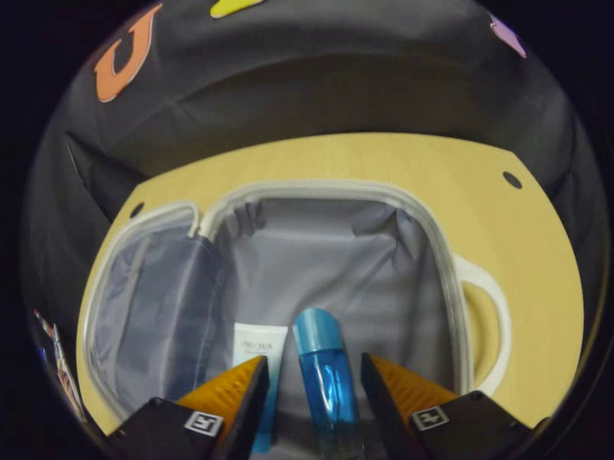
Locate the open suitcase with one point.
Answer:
(427, 223)

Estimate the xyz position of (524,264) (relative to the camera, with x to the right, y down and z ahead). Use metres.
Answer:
(0.287, 0.036, 0.238)

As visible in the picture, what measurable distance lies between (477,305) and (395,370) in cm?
18.5

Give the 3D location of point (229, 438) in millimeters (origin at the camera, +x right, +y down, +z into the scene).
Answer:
(-26, 74, 50)

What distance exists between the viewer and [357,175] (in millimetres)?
398

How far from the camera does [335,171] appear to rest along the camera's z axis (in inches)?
16.37

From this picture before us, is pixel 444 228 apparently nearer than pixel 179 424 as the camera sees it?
No

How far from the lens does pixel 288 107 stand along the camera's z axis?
0.52 meters

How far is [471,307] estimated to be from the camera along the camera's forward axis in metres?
0.22

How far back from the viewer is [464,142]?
17.51 inches

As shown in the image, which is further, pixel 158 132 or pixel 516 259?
pixel 158 132

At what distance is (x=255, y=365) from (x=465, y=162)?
49.0 centimetres

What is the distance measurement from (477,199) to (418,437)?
385 mm

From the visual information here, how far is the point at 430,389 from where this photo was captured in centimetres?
8.0

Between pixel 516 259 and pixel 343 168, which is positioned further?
pixel 343 168

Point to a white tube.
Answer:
(260, 346)

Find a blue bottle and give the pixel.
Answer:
[324, 388]

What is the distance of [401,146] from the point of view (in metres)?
0.45

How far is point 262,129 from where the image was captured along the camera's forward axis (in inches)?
22.39

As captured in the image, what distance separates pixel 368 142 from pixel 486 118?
1.184 feet
